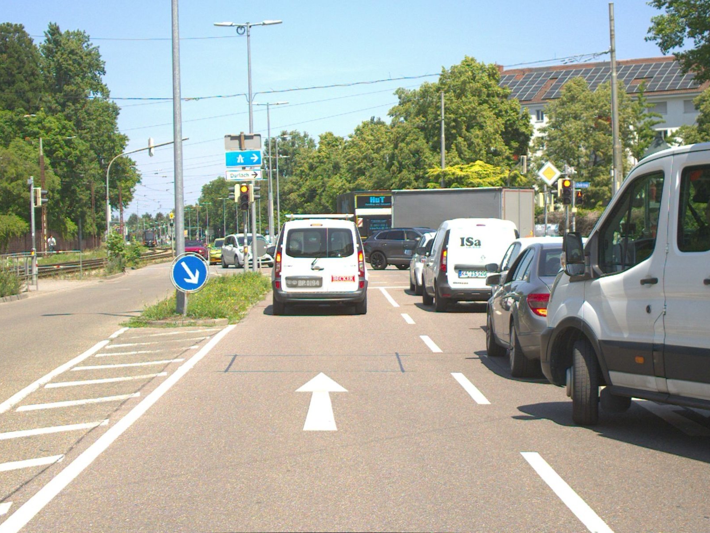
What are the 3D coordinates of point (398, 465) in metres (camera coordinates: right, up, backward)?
(0.29, -1.31, -10.06)

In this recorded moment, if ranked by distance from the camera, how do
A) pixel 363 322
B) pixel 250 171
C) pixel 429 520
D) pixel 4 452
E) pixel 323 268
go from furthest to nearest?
pixel 250 171
pixel 323 268
pixel 363 322
pixel 4 452
pixel 429 520

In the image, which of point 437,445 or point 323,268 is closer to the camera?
point 437,445

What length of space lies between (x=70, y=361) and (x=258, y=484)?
31.0 ft

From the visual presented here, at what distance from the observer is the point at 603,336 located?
1177 cm

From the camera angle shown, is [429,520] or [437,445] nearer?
[429,520]

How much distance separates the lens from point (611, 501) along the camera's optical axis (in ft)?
28.8

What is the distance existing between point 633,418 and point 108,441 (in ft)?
15.1

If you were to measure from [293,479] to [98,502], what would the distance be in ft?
4.77

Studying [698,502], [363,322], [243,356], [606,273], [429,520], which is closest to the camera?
[429,520]

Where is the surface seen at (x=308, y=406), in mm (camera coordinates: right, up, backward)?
(-413, -1232, -13474)

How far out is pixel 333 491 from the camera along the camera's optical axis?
9.08 meters

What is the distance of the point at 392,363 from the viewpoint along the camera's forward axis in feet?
58.9

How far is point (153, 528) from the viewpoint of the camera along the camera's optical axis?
25.4ft

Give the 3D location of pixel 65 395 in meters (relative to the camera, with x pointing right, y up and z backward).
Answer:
(-2.71, -1.20, -14.19)

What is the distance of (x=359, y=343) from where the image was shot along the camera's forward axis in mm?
21117

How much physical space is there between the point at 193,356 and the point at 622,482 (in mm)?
9964

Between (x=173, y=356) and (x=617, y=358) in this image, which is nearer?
(x=617, y=358)

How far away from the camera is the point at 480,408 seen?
13340mm

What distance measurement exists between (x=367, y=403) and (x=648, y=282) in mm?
3313

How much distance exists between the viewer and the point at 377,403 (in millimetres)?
13647

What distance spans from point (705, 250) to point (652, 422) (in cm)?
218

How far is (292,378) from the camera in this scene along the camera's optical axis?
52.2ft
